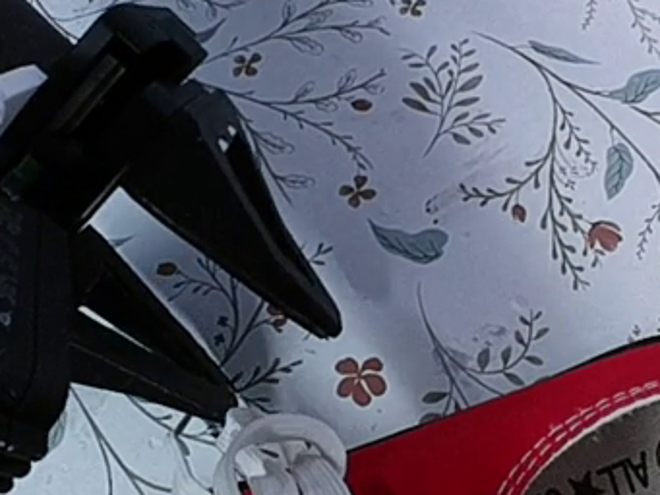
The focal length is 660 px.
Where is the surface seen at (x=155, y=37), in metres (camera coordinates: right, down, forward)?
(-0.039, -0.048, 0.140)

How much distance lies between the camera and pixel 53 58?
0.490 feet

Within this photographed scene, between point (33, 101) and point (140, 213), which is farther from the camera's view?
point (140, 213)

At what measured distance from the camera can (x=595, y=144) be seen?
8.74 inches

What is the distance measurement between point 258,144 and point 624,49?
151mm

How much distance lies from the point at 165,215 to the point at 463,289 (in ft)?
0.339

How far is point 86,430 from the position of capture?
217mm

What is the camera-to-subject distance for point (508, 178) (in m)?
0.224

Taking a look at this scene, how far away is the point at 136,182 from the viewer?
0.475 ft

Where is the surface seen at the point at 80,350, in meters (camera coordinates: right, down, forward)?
(-0.066, 0.028, 0.166)

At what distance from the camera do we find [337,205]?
0.234 metres

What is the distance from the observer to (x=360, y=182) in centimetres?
23.6

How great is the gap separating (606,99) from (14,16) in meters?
0.201

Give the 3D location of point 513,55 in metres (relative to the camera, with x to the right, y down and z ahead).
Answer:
(0.073, -0.075, 0.246)

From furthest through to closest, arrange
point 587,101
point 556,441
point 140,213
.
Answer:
point 140,213 > point 587,101 > point 556,441

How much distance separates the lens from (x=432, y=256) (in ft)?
0.716

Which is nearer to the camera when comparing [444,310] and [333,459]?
[333,459]

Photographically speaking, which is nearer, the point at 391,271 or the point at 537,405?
the point at 537,405

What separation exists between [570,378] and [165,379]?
0.111m

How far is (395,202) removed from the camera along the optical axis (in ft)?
0.754

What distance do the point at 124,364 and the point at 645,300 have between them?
16.0 centimetres

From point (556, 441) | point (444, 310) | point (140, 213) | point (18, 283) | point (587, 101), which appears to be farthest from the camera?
point (140, 213)
